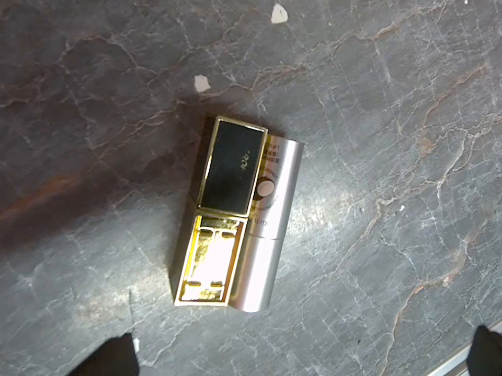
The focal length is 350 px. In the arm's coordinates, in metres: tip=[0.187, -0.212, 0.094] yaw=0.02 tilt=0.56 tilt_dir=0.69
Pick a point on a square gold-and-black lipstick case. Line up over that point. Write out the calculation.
Square gold-and-black lipstick case: pixel (210, 238)
Where the gripper would land: (237, 257)
Error right in the picture ≈ -0.012 m
Error up in the picture ≈ 0.009 m
Picture right, in the arm's axes = (cos(yaw), sin(yaw)) = (cos(0.02), sin(0.02)) = (1.000, 0.020)
Picture up, in the arm's axes = (-sin(yaw), cos(yaw)) = (-0.020, 1.000)
Move = error right × picture right + error up × picture up = -0.012 × (1.000, 0.020) + 0.009 × (-0.020, 1.000) = (-0.012, 0.009) m
Target = tip + move = (0.187, -0.212) + (-0.012, 0.009) = (0.175, -0.203) m
Length of the move = √((-0.012)² + 0.009²) = 0.015 m
Lined up to begin with (within 0.02 m)? 0.015 < 0.02, so yes
